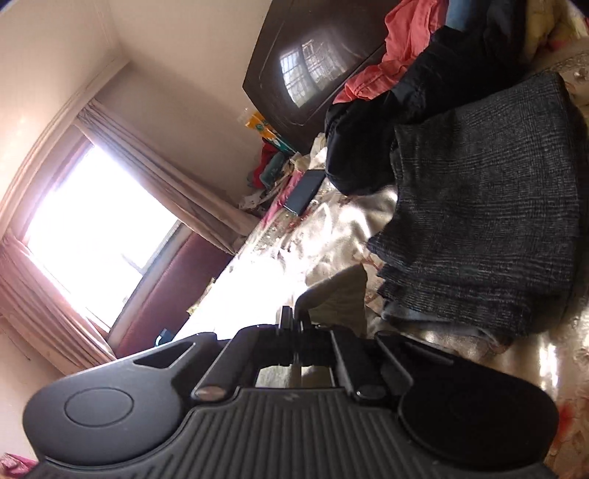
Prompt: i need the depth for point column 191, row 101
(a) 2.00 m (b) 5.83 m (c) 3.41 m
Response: a

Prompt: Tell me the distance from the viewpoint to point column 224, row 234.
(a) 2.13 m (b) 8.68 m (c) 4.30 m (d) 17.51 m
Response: a

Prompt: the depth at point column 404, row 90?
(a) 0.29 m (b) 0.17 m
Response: a

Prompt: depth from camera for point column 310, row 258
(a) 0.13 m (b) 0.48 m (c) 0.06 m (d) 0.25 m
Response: b

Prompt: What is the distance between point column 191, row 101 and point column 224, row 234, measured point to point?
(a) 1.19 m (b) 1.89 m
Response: a

